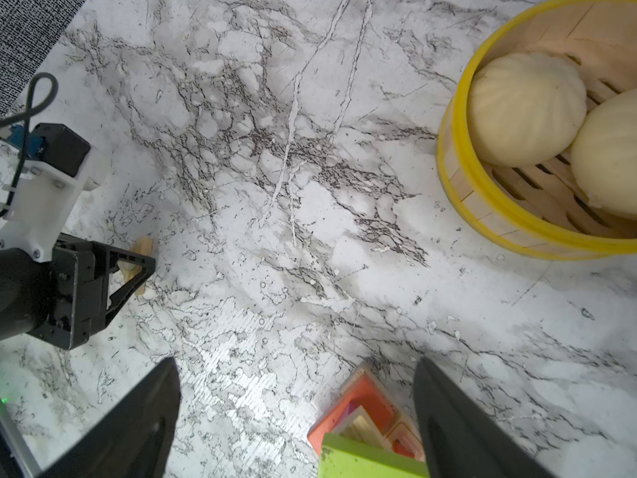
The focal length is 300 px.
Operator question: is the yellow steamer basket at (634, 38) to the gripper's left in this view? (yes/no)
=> no
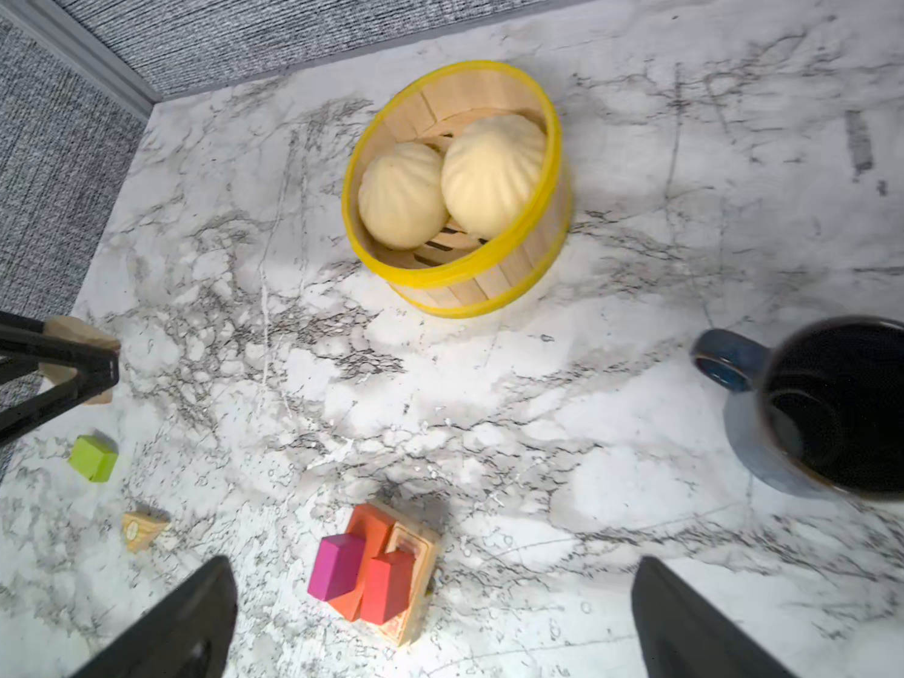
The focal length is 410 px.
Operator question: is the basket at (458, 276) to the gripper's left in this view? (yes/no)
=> no
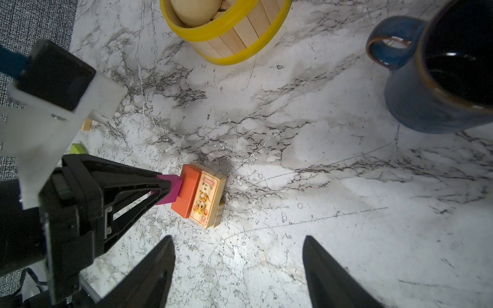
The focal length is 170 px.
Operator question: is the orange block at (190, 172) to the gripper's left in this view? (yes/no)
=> yes
